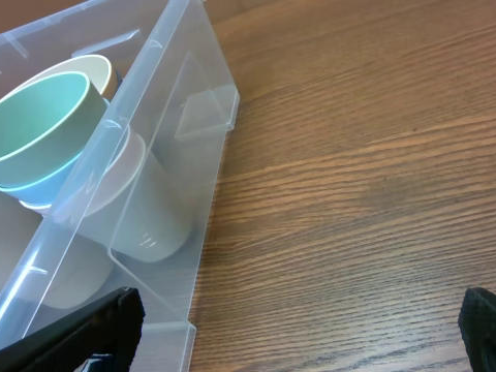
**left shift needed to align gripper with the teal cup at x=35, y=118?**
Yes

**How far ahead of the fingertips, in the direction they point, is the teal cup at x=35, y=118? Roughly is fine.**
Approx. 13 centimetres.

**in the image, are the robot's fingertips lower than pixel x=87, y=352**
No.

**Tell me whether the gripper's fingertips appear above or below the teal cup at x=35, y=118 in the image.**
Below.

